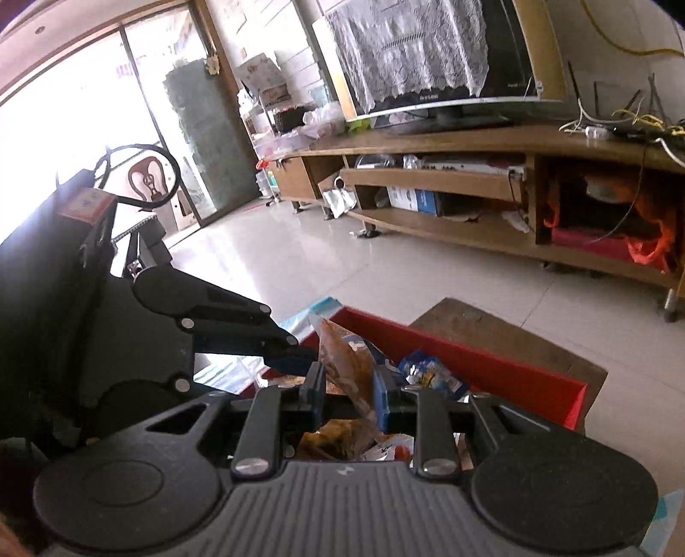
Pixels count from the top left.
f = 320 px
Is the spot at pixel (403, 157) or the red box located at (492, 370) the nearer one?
red box located at (492, 370)
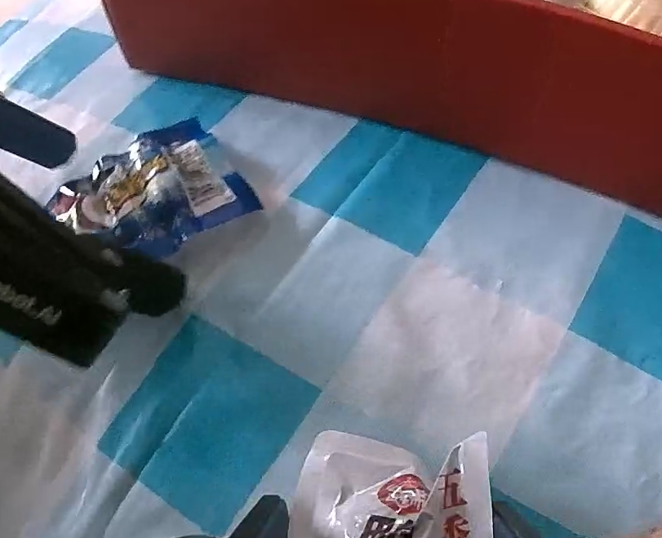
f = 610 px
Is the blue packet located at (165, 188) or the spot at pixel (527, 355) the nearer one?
spot at pixel (527, 355)
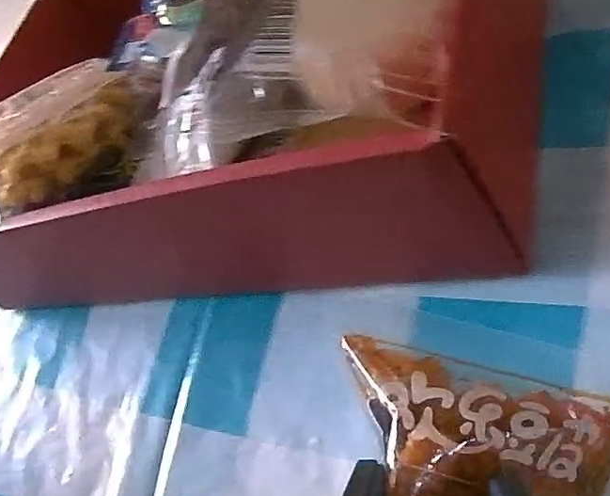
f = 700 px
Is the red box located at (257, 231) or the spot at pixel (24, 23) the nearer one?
red box located at (257, 231)
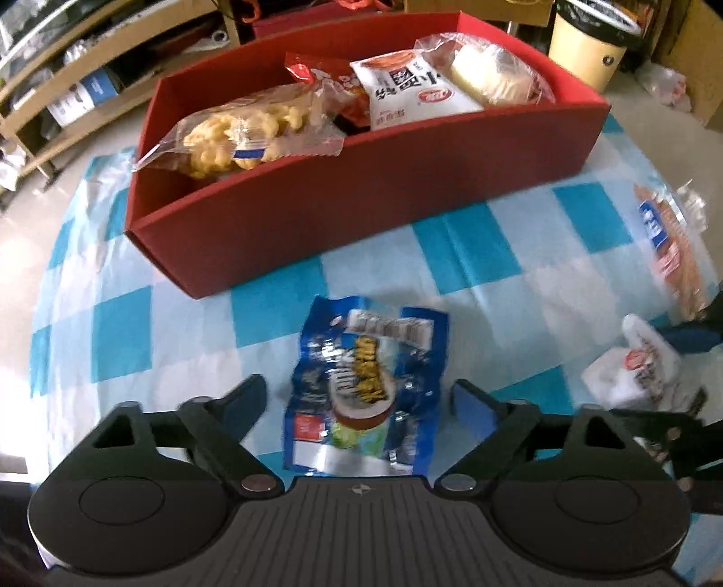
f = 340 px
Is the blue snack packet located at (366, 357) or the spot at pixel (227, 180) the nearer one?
spot at pixel (227, 180)
